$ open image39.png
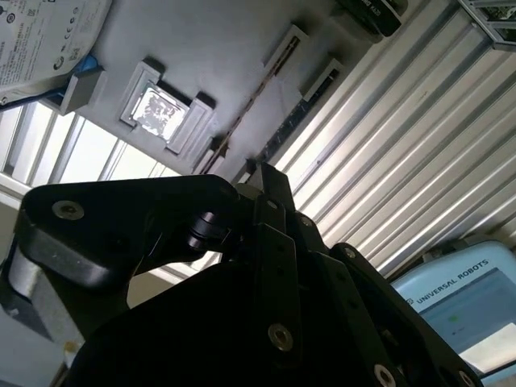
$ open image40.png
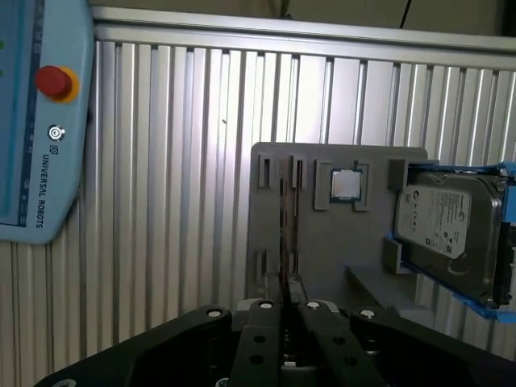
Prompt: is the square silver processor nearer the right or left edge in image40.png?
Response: right

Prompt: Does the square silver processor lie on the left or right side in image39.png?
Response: left

